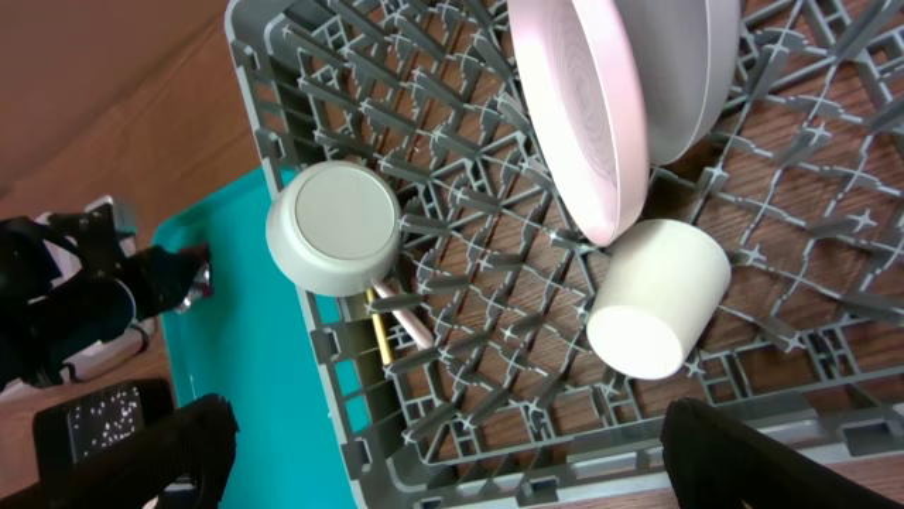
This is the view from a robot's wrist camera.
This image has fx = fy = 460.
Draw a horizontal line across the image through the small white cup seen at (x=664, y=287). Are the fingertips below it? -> Yes.
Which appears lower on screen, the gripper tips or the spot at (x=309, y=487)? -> The spot at (x=309, y=487).
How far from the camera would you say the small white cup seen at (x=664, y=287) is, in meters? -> 0.265 m.
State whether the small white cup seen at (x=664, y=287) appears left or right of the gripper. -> Right.
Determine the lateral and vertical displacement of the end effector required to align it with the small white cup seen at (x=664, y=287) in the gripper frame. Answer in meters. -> Right: 0.125 m; down: 0.058 m.
